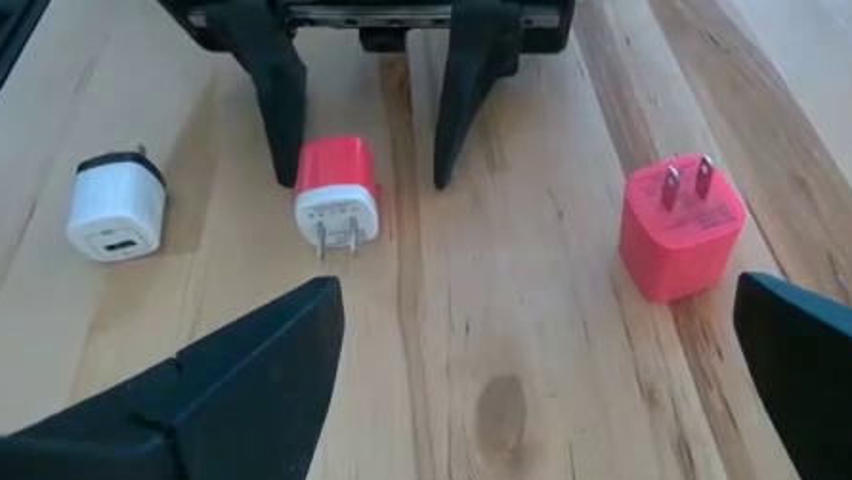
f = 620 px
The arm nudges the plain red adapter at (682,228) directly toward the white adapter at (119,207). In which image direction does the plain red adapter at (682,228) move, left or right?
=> Left
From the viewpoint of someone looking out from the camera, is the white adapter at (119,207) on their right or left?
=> Left
